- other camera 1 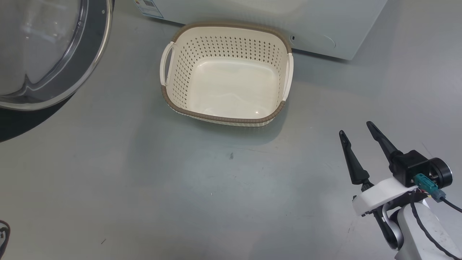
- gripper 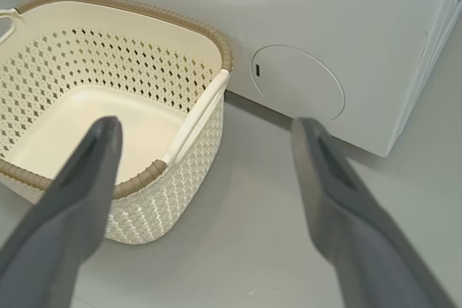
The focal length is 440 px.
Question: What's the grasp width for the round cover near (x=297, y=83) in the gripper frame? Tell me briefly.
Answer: 110 millimetres

